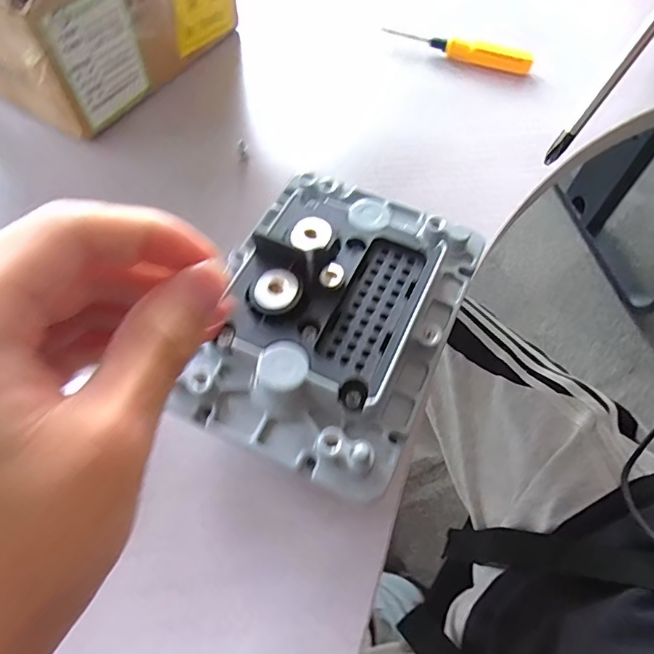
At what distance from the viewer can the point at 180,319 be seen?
13.0 centimetres

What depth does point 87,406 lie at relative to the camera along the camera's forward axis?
4.17 inches

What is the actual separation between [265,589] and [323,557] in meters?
0.029

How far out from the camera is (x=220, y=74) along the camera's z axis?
0.409 metres

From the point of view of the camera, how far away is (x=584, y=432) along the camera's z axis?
430 mm

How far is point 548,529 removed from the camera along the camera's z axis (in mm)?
419

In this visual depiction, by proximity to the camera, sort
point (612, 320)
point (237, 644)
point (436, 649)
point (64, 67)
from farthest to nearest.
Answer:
point (612, 320) → point (436, 649) → point (64, 67) → point (237, 644)

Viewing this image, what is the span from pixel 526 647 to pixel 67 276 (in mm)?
386

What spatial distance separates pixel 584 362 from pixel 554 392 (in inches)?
26.71

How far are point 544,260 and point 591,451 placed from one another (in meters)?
0.825

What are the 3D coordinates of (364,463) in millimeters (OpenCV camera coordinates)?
(14, 53, 186)

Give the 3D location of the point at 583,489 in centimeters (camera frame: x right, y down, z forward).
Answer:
(22.1, 14.0, 41.6)

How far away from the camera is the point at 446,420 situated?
516mm

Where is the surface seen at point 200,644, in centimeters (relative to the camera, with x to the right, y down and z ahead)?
(-5.3, 13.2, 20.1)

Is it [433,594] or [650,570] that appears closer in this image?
[650,570]

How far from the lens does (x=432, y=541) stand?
0.872 meters

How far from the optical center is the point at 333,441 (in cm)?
19.2

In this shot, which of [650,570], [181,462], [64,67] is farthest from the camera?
[650,570]

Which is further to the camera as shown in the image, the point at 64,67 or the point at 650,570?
the point at 650,570

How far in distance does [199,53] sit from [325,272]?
27.7cm

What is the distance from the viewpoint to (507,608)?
38.0cm

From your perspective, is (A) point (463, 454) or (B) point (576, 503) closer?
(B) point (576, 503)

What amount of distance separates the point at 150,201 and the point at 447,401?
1.141 ft
